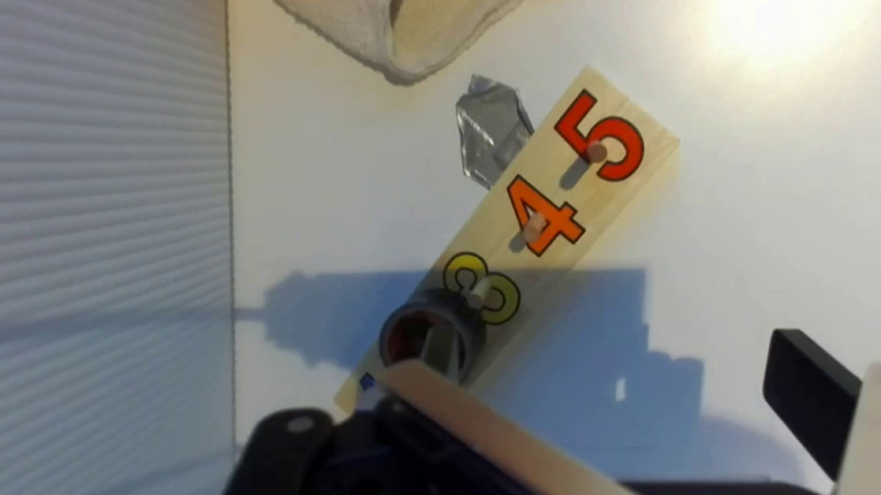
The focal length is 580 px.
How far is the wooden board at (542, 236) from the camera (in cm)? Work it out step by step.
Physical span ≈ 5.3 cm
Edge pixels: (489, 193), (575, 264)
Apparent span = √((575 − 489)² + (264 − 193)²) = 112 px
Depth = focal length × physical span / apparent span = 580 × 5.3 / 112 = 27.4 cm
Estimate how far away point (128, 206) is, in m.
0.235
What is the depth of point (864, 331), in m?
0.267
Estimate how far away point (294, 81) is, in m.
0.287
